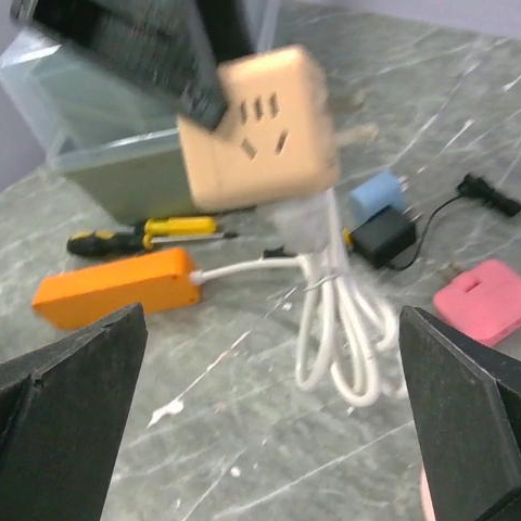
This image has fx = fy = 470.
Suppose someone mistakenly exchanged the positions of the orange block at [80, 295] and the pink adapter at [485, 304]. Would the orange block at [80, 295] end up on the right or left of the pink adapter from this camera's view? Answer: Right
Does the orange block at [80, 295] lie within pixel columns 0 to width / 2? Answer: Yes
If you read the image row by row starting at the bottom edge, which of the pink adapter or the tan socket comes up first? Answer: The pink adapter
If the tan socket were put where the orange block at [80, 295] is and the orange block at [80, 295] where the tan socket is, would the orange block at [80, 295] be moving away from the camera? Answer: No
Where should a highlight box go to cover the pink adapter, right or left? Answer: Right
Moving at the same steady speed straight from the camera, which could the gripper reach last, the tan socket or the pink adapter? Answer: The pink adapter
